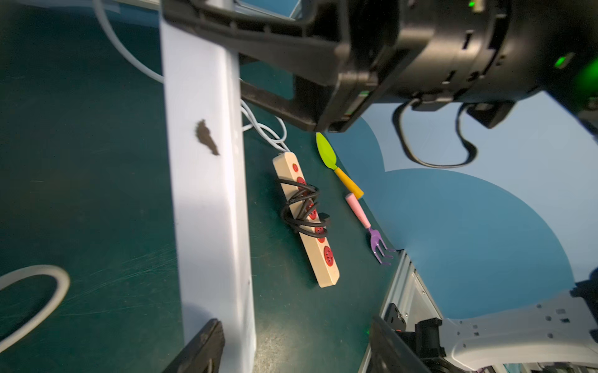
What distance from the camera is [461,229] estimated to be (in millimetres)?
566

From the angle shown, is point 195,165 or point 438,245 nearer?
point 195,165

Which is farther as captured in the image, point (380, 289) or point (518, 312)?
point (380, 289)

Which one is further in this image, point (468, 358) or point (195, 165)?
point (468, 358)

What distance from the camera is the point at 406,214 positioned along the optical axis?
0.620 meters

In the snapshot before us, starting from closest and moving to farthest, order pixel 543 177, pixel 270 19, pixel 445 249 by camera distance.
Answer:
pixel 270 19
pixel 543 177
pixel 445 249

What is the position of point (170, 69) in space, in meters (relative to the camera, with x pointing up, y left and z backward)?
(0.050, 0.050, -0.084)

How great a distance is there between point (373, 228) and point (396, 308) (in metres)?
0.203

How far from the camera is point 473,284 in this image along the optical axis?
613 mm

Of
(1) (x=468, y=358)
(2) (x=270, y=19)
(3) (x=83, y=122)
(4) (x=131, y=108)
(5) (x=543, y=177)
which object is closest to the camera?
(2) (x=270, y=19)

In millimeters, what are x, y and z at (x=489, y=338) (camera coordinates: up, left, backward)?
(-201, -304, -325)

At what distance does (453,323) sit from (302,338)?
0.281 metres

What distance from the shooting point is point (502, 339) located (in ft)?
1.021

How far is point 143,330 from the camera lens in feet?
0.750

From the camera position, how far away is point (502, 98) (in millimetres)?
115

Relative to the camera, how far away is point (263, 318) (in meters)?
0.318

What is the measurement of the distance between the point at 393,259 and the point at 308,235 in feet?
1.270

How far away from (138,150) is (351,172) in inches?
20.79

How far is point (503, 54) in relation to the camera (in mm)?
94

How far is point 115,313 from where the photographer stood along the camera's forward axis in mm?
219

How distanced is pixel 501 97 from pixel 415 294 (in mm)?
657

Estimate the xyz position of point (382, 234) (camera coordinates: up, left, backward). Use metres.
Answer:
(-0.096, -0.267, -0.644)

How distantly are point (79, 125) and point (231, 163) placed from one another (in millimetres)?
285
